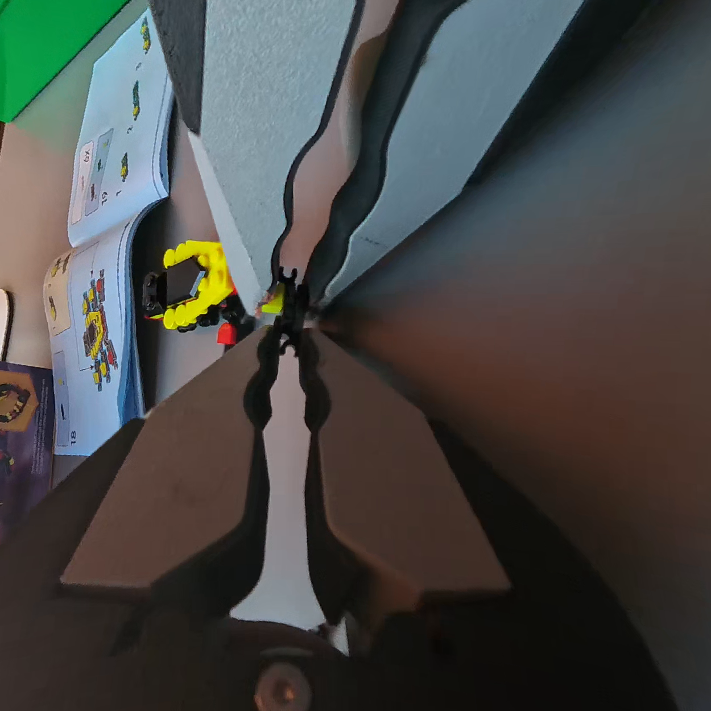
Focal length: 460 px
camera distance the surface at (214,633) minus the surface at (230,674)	10.1 centimeters
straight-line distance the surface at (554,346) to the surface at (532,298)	1.3 centimeters
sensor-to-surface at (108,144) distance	26.2 centimeters
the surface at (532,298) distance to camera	12.1 centimeters
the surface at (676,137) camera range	11.3 centimeters
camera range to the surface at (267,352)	11.9 centimeters
